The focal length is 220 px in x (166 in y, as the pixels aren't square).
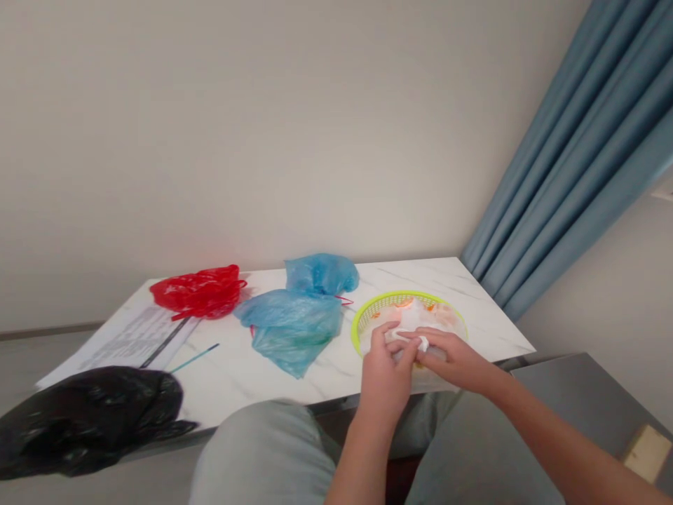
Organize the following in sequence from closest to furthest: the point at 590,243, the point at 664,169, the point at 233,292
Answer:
the point at 664,169, the point at 590,243, the point at 233,292

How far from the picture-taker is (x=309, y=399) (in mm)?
546

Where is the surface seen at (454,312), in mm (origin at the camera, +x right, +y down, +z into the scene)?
(261, 182, 444)

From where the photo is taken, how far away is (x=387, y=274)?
2.979 feet

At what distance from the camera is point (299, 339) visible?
0.614m

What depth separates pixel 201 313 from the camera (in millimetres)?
773

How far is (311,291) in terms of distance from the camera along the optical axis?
78.8 cm

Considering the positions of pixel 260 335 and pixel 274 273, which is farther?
pixel 274 273

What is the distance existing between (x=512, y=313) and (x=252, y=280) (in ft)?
3.294

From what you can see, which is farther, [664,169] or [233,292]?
[233,292]

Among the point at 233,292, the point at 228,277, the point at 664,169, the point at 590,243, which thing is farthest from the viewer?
the point at 228,277

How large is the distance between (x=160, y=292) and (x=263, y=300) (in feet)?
0.961

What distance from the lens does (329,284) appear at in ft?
2.549

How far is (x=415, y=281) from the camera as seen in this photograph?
2.817ft

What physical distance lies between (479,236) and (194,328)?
1.038m

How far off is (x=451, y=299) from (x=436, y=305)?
0.329 m

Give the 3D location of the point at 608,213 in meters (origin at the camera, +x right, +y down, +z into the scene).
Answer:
(0.591, -0.122, 0.336)

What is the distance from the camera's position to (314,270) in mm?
825

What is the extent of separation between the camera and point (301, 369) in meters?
0.605

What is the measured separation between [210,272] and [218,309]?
192 mm

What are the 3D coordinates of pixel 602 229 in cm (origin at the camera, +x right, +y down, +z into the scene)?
(61.7, -7.8, 36.1)

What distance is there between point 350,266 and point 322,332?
35.0 cm
